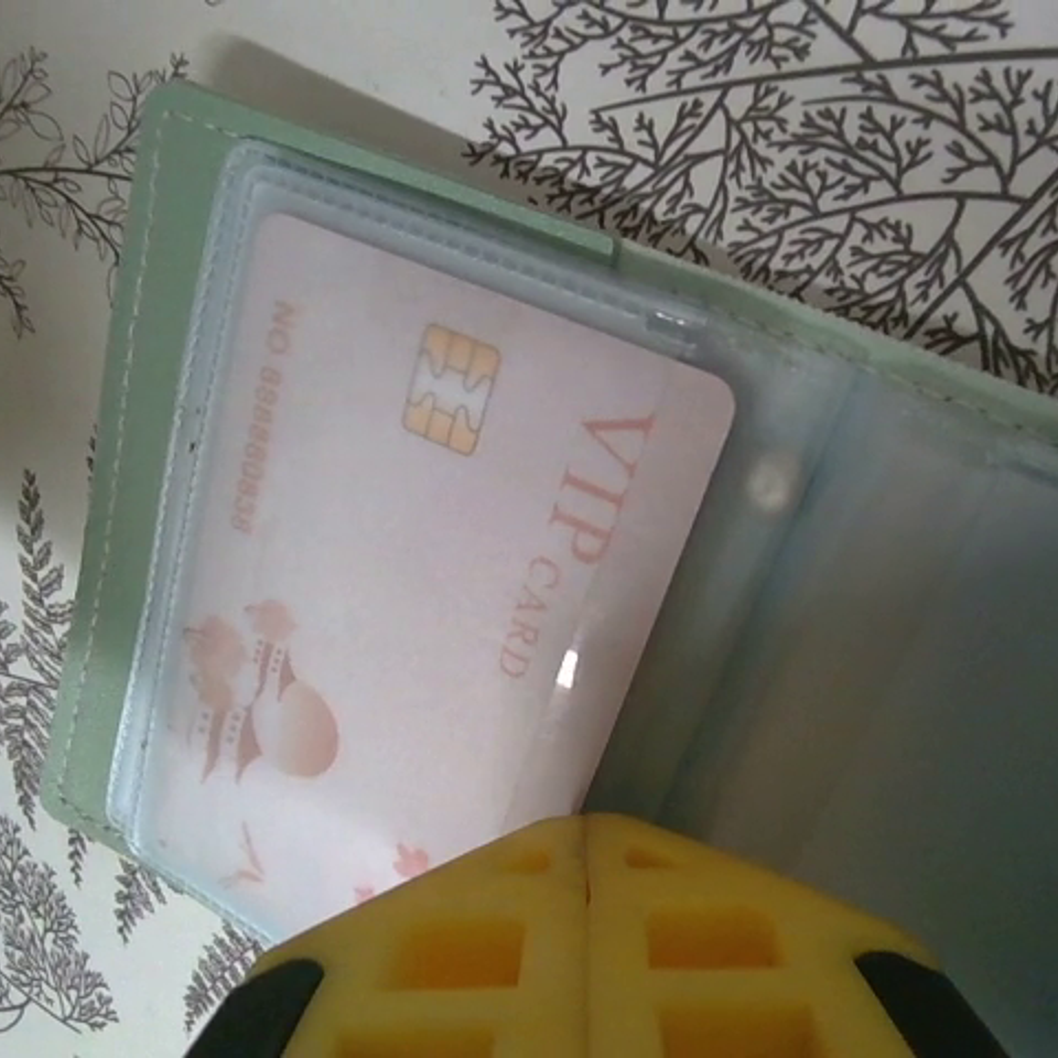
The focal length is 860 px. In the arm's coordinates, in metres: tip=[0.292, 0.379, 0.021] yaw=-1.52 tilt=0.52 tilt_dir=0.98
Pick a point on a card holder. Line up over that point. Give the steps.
Card holder: at (139, 441)
Going straight down, the gripper lands at: (607, 831)
Offset right in the image ≈ -0.060 m
Offset up in the image ≈ 0.045 m
Image right, in the arm's axes = (cos(yaw), sin(yaw)) = (cos(-1.52), sin(-1.52)) = (0.051, -0.999)
Image up, in the arm's axes = (-sin(yaw), cos(yaw)) = (0.999, 0.051)
Move = offset right × image right + offset up × image up = -0.060 × (0.051, -0.999) + 0.045 × (0.999, 0.051) = (0.042, 0.062) m
New position = tip + move = (0.292, 0.379) + (0.042, 0.062) = (0.334, 0.441) m
Length of the move = √(0.042² + 0.062²) = 0.075 m
Lined up already (within 0.02 m)? 0.075 ≥ 0.02, so no
